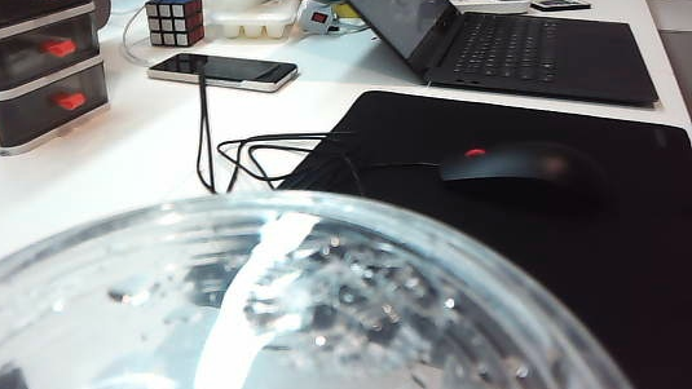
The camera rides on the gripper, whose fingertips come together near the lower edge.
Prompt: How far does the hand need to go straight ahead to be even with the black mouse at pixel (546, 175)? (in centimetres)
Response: 27.2 centimetres

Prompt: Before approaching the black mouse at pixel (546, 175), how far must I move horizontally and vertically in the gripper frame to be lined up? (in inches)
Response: right by 7.0 inches; down by 4.9 inches

